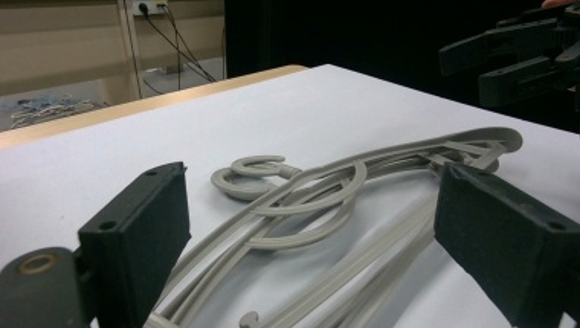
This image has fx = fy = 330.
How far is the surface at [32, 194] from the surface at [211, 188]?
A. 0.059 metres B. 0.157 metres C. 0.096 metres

B

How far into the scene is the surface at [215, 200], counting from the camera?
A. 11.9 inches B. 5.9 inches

A

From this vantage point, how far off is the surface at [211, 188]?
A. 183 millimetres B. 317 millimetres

B

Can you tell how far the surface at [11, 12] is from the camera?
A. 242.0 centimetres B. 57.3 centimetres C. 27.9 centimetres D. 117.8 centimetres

D

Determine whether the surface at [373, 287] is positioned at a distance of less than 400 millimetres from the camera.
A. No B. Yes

B

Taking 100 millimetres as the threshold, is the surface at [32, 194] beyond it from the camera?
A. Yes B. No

A

